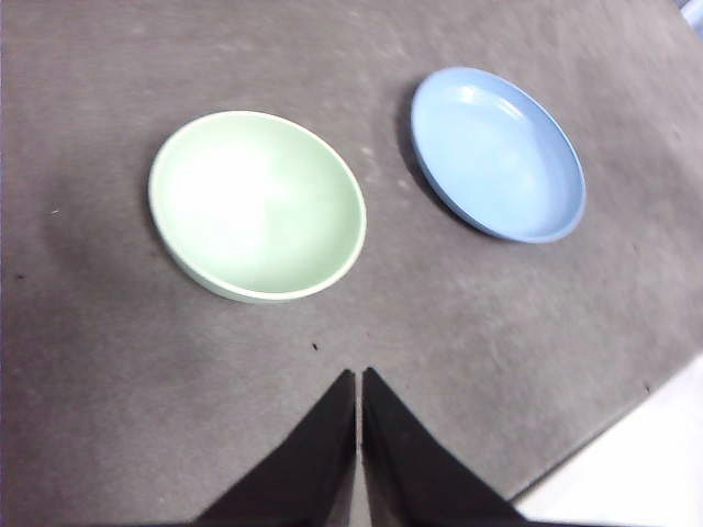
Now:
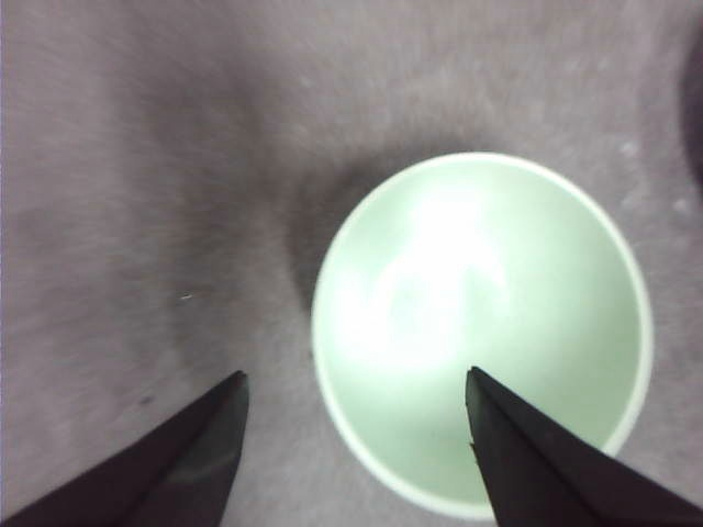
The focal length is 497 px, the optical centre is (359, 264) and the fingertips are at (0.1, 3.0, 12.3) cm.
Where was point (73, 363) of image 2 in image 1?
out of view
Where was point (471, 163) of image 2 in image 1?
[261, 119]
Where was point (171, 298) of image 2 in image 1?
[43, 211]
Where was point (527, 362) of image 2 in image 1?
[304, 247]
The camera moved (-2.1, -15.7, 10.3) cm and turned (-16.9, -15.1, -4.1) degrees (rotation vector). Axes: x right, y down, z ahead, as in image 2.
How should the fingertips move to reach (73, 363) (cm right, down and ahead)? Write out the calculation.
In image 1: out of view, so can't triangulate
Depth ≈ 21.9 cm
Right of the camera = (x - centre x) · depth / focal length = (73 - 359) · 21.9 / 497 = -12.6 cm
Down from the camera = (y - centre y) · depth / focal length = (363 - 264) · 21.9 / 497 = 4.4 cm
Offset = (right, down, depth) - fingertips = (-12.6, 4.4, 21.9) - (0.1, 3.0, 12.3) = (-12.7, 1.4, 9.6) cm
Between the fingers? no
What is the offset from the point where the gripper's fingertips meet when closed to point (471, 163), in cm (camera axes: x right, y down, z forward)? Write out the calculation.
In image 1: (261, 119)
Lens distortion: small
Without the rotation = (261, 119) rotated by (16.9, 15.1, 4.1) degrees = (407, -60)
Disparity in y = -60 - 163 = -223 px
Pixels from centre = -60 - 264 = -324 px
Depth = (focal length · move down - pixels from centre · move ahead) / disparity = (497 · (-15.7) - (-324) · 10.3) / (-223) = (-7802.9 - (-3337.2)) / (-223) = -4465.7 / (-223) = 20.0 cm
Right of the camera = (x - centre x) · depth / focal length = (471 - 359) · 20.0 / 497 = 4.5 cm
Down from the camera = (y - centre y) · depth / focal length = (163 - 264) · 20.0 / 497 = -4.1 cm
Offset = (right, down, depth) - fingertips = (4.5, -4.1, 20.0) - (0.1, 3.0, 12.3) = (4.4, -7.1, 7.7) cm
Between the fingers? no
